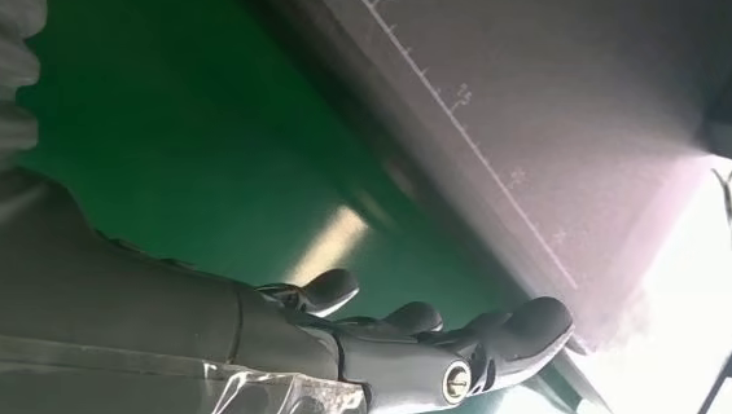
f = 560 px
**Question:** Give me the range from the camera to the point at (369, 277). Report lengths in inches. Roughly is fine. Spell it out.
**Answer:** ten inches

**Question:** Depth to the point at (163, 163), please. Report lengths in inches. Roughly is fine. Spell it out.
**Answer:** eight inches

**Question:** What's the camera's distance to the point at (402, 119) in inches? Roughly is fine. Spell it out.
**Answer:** eight inches

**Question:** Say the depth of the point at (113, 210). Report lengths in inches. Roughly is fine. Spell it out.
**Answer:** eight inches

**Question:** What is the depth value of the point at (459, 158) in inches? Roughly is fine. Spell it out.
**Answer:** eight inches

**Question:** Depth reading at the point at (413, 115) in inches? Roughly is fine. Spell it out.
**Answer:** eight inches

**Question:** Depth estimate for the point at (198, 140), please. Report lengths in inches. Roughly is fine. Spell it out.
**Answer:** eight inches

